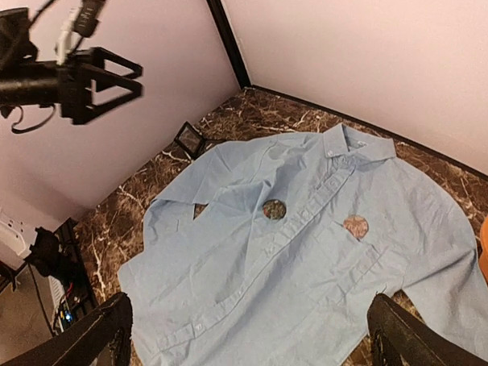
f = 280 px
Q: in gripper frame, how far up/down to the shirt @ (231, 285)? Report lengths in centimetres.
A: Go 27.3 cm down.
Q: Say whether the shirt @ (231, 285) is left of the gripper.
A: Yes.
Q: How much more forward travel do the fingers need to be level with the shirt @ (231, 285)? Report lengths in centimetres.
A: 25.2 cm along the approach axis.
